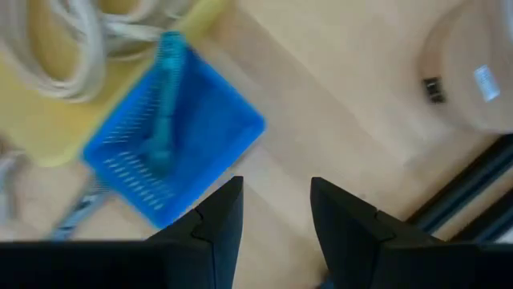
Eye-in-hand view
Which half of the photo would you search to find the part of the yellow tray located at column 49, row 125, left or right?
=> Left.
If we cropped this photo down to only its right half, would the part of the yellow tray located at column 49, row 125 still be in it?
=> No.
